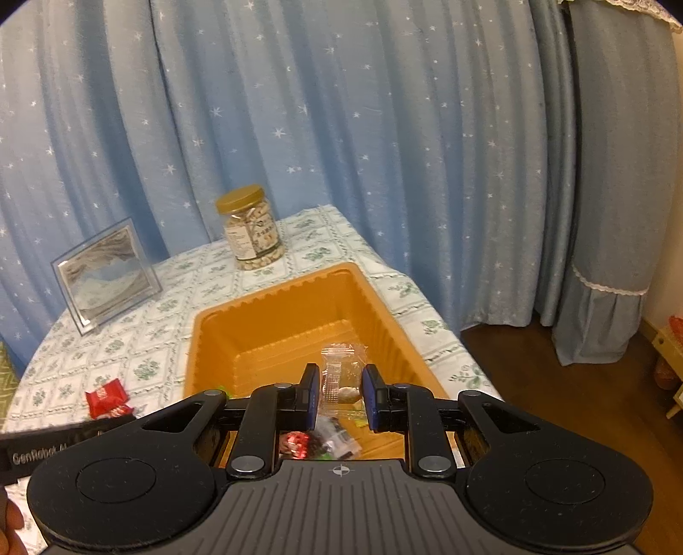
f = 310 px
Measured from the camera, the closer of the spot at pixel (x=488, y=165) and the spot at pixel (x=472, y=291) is the spot at pixel (x=488, y=165).
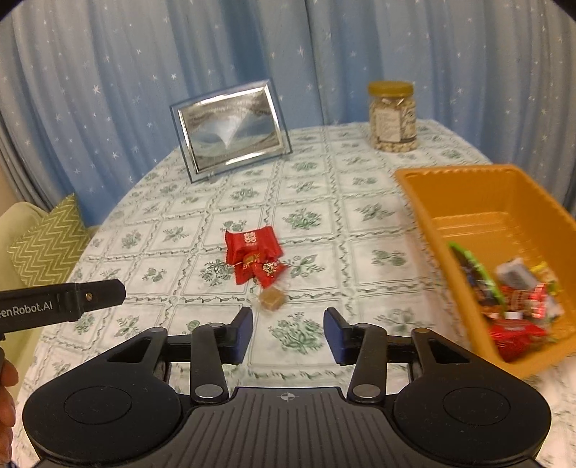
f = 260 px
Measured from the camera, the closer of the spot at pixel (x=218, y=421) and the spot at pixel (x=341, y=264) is the spot at pixel (x=218, y=421).
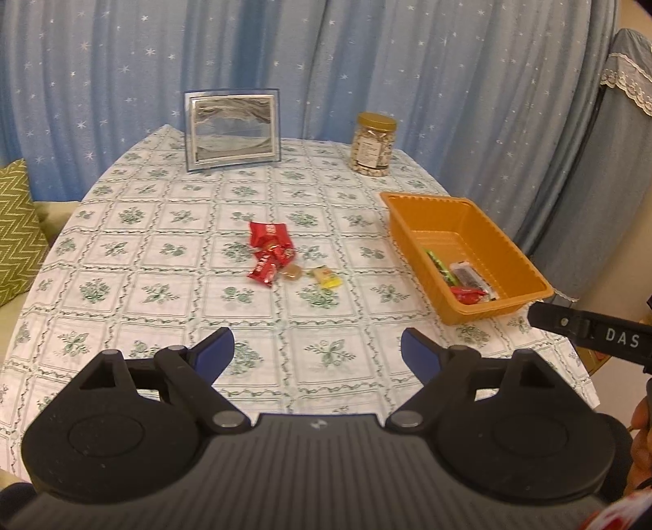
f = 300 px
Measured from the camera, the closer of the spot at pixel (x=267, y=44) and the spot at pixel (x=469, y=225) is the spot at pixel (x=469, y=225).
